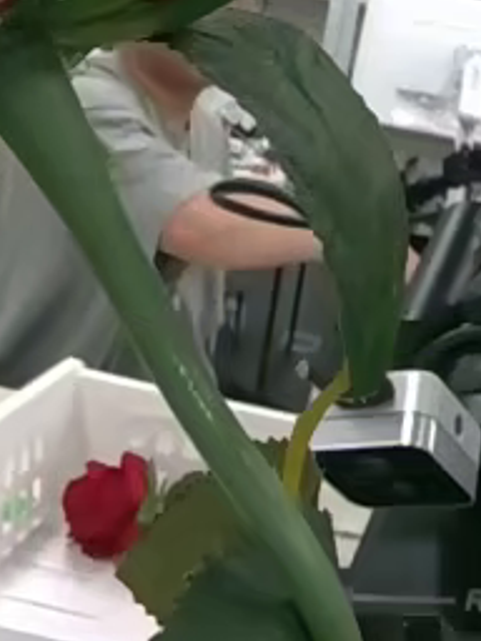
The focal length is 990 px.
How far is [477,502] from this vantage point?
319 millimetres

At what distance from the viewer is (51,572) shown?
820 millimetres

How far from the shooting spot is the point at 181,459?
0.92 metres

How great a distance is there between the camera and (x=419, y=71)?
2664mm

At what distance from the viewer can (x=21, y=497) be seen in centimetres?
84.9

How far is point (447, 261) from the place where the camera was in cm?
39.5

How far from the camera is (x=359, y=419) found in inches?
10.81

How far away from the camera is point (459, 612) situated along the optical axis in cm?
29.4

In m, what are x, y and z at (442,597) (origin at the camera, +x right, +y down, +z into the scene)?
(0.060, 0.080, 0.301)

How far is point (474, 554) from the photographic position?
30.6 cm

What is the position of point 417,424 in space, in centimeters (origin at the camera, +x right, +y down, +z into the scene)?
(4.7, 2.7, 26.6)
